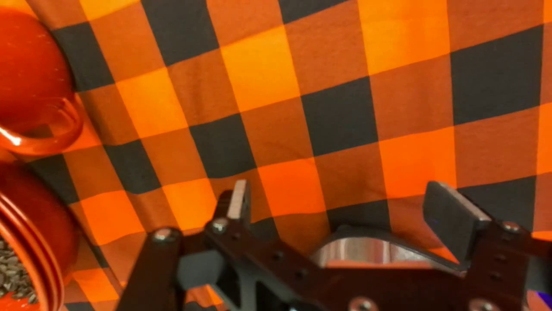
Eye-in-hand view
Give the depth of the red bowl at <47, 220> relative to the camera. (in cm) Maybe 23.3cm.
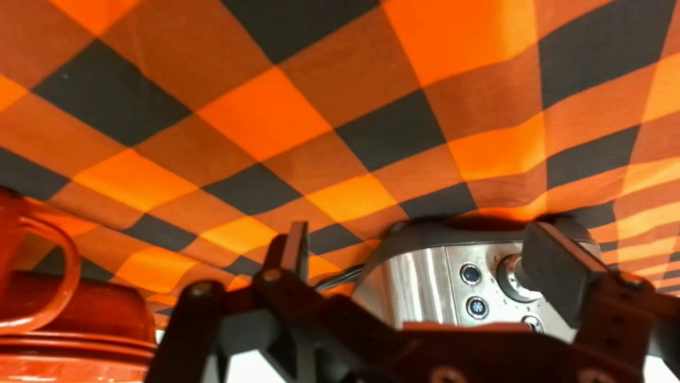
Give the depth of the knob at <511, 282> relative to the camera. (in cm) Maybe 20.9cm.
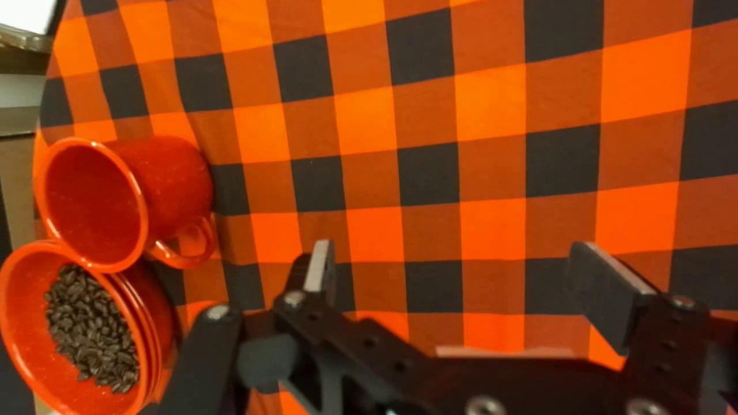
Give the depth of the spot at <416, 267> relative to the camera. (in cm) Maybe 30.3cm.
